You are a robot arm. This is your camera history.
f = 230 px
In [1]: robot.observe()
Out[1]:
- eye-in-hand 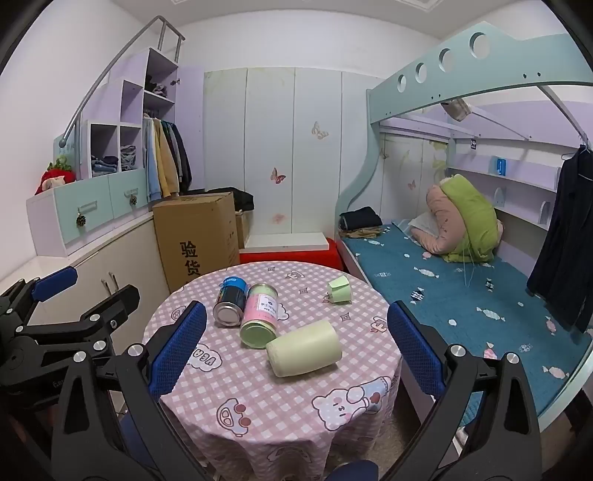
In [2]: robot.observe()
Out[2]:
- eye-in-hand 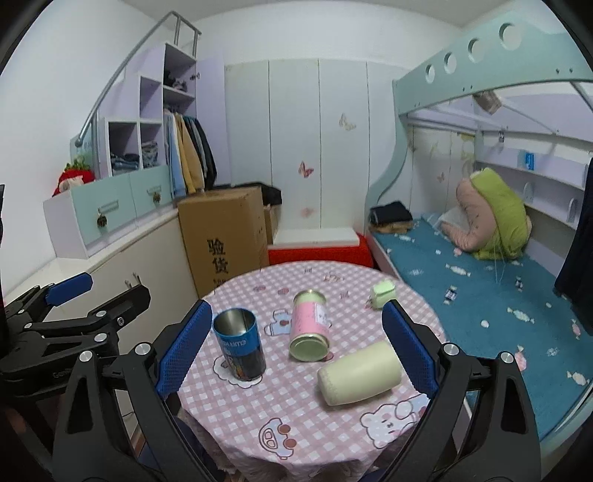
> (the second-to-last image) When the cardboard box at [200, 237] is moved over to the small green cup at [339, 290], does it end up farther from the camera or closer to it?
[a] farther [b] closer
b
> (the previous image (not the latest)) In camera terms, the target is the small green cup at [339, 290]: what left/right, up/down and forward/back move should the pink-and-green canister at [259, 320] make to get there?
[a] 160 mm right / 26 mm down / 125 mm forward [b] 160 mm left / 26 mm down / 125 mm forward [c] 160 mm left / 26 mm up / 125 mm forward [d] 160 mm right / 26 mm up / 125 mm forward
d
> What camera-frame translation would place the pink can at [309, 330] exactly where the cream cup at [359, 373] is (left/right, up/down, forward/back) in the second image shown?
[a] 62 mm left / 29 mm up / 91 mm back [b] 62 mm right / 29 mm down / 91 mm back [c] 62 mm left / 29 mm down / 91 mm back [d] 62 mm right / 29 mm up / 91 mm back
b
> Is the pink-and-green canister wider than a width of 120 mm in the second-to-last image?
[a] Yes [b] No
b
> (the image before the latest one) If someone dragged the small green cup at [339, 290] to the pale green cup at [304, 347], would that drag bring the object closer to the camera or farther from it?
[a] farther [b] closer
b
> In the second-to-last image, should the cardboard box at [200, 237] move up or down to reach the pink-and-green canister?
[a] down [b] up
a
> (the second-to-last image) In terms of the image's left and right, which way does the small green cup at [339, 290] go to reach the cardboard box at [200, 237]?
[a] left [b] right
a
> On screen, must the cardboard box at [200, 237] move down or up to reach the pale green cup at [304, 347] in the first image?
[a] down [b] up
a
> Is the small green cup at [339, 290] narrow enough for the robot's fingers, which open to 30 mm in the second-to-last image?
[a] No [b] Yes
a
